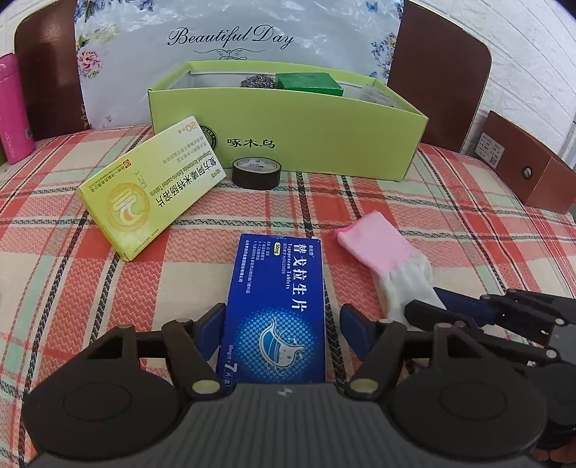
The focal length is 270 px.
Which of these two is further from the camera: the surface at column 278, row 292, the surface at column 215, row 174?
The surface at column 215, row 174.
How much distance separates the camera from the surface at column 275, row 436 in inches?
It's 1.8 inches away.
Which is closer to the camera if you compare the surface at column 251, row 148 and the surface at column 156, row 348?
I'd say the surface at column 156, row 348.
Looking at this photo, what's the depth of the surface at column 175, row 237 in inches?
It's roughly 7.6 inches from the lens.
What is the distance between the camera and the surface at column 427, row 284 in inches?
Approximately 6.6 inches.
